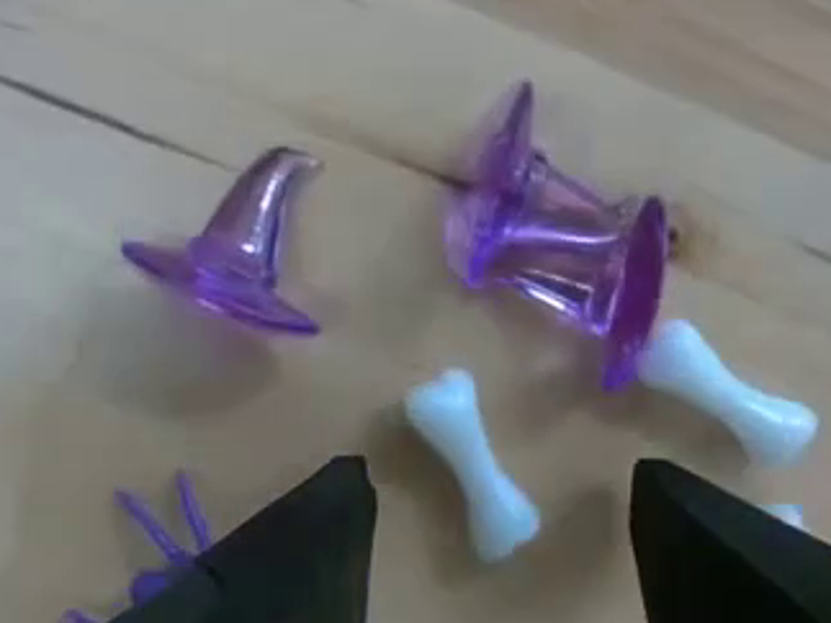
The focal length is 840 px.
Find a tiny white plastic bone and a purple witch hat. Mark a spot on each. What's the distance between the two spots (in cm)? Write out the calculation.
Tiny white plastic bone: pixel (441, 402), depth ≈ 10.5 cm
Purple witch hat: pixel (538, 238), depth ≈ 10.4 cm
Difference in the image plane ≈ 2.4 cm
Depth difference = 10.5 - 10.4 = 0.1 cm
Total distance = √(difference in the image plane² + depth difference²) = √(2.4² + 0.1²) = 2.4 cm
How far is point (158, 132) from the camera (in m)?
0.097
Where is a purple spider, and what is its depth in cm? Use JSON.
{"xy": [137, 513], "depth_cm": 10.4}
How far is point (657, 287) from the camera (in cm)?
10.4
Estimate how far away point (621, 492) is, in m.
0.111
